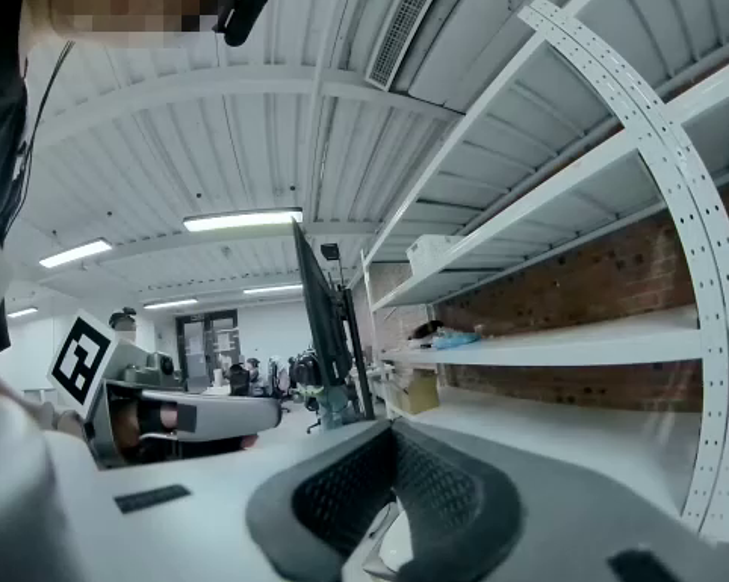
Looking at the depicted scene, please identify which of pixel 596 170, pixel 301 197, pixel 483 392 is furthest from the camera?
pixel 301 197

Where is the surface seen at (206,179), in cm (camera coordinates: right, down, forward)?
(-152.0, -107.2, 192.6)

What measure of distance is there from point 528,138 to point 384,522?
214.3cm

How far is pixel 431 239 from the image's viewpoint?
119.1 centimetres

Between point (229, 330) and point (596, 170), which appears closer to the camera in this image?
point (596, 170)

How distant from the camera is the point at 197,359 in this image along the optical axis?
460.7cm

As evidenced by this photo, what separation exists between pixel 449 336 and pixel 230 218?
6.813 feet

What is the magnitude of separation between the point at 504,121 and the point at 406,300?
135.5 centimetres

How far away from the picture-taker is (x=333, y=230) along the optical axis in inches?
121.09

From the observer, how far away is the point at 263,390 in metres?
3.925

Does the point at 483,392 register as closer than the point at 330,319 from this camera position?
No

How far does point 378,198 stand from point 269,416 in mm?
2853

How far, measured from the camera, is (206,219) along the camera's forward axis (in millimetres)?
1880

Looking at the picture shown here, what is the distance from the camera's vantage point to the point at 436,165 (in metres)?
0.898

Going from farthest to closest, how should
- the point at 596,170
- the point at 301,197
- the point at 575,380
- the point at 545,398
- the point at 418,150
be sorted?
1. the point at 301,197
2. the point at 418,150
3. the point at 545,398
4. the point at 575,380
5. the point at 596,170

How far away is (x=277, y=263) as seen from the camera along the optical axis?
13.472ft

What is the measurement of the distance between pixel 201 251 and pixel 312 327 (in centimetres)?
331.2

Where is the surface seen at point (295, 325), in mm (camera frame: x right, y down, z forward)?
(-1508, 739, 4939)

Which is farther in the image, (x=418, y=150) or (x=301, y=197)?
(x=301, y=197)

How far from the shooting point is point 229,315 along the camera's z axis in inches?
194.03

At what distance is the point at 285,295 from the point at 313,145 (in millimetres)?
3641

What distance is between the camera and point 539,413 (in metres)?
0.851

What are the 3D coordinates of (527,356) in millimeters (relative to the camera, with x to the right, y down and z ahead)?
(454, 179, 527)
